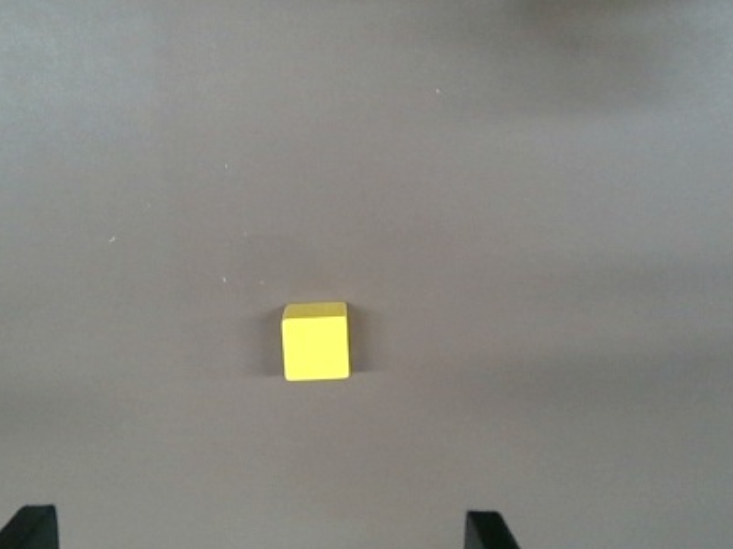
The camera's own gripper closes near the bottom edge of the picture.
Measure the sideways offset of the yellow block from the jaws. Report lengths in inches.
right 0.6 in
How far forward is the yellow block, measured from the fingertips along where the gripper points, in inches?
about 14.0 in
